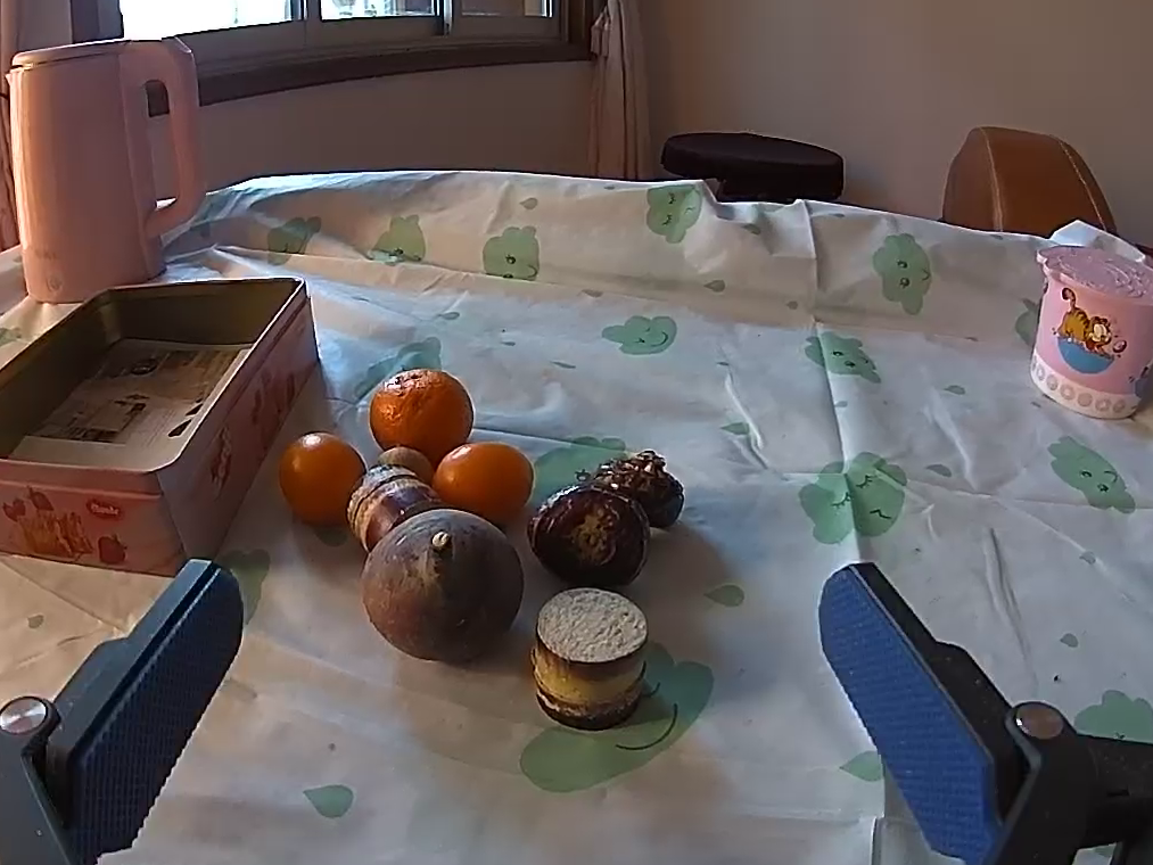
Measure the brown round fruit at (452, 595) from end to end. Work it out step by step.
Physical size ≈ 4.6 cm
Edge pixels: (389, 532), (498, 641)
Size in the image = √((498 − 389)² + (641 − 532)²) = 154 px
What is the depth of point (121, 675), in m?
0.072
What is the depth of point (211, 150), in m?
1.300
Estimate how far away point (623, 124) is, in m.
2.365
